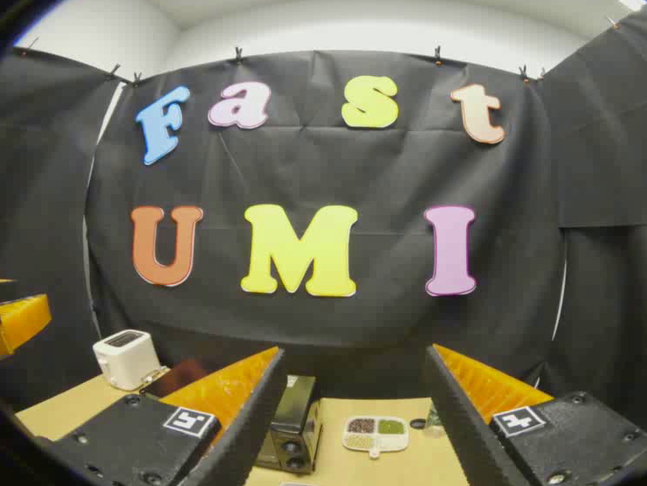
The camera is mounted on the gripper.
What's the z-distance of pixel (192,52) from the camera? 89.8 cm.
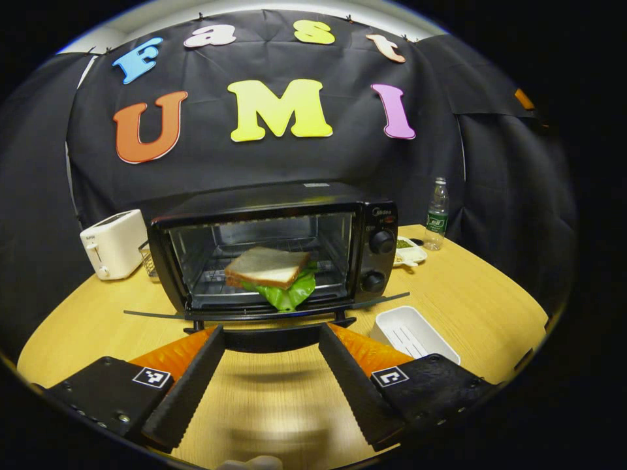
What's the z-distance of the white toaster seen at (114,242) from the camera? 30.0 cm.
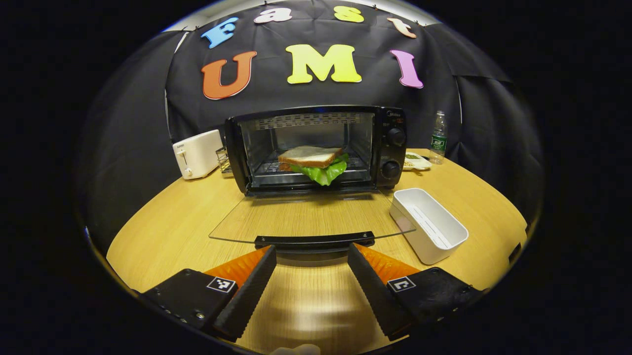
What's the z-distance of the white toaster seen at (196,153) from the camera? 38.6 cm.
